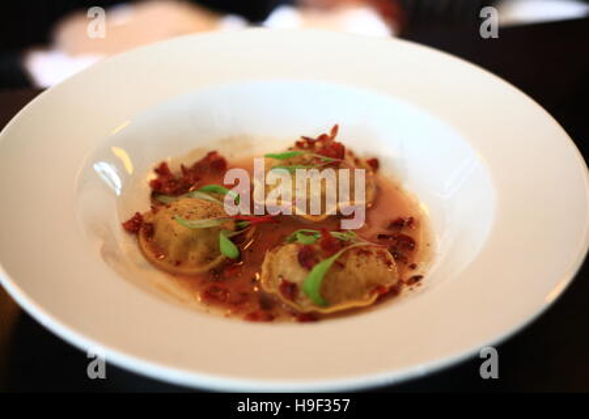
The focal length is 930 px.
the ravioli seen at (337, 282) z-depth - 377 mm
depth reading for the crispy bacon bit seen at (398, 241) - 421 mm
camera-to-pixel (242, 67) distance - 480 mm
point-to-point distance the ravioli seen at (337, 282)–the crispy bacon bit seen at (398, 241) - 55 mm
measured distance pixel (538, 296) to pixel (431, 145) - 134 mm
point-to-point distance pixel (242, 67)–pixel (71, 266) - 172 mm
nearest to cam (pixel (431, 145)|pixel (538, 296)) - Pixel (538, 296)
